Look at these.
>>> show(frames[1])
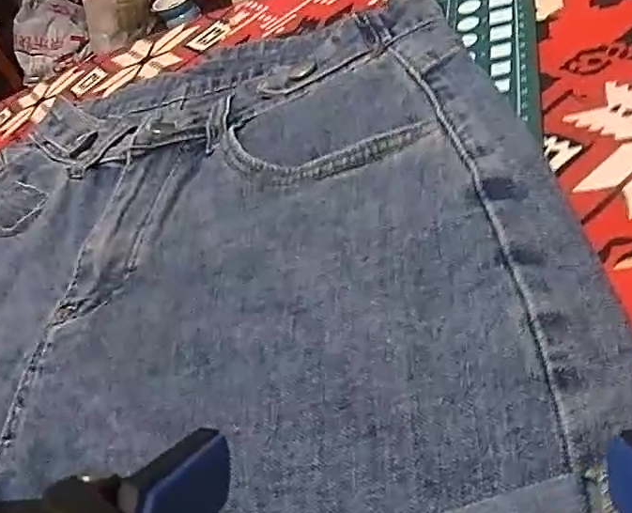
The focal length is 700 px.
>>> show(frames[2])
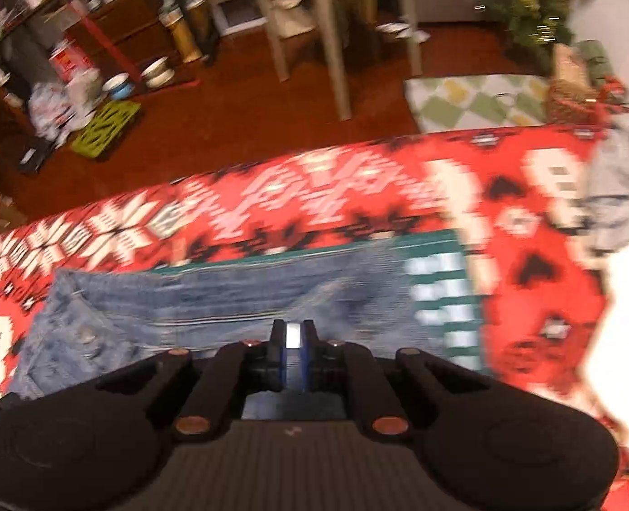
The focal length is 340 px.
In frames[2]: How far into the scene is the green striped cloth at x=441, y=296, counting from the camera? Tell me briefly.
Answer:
I'd say 21.1cm.
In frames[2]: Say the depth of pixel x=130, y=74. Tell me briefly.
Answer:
Maybe 131.4cm.
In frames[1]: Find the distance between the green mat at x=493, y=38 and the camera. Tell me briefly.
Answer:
The camera is 34.1cm from the green mat at x=493, y=38.
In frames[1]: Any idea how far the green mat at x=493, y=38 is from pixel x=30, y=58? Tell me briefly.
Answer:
roughly 216.1cm
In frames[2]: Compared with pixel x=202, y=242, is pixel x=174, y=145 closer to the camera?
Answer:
No
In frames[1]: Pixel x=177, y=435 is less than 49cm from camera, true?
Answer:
Yes
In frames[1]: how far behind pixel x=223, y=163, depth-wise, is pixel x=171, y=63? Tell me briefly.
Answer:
Approximately 16.6cm.
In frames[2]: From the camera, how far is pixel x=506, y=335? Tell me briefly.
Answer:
It's about 19.3cm away.
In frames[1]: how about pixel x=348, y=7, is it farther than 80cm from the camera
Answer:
No
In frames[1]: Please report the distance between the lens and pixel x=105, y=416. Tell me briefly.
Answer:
Around 27.1cm.
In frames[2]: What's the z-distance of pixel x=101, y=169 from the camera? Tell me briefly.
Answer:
I'd say 114.7cm.
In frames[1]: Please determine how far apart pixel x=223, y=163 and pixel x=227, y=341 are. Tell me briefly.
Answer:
11.5cm or so.
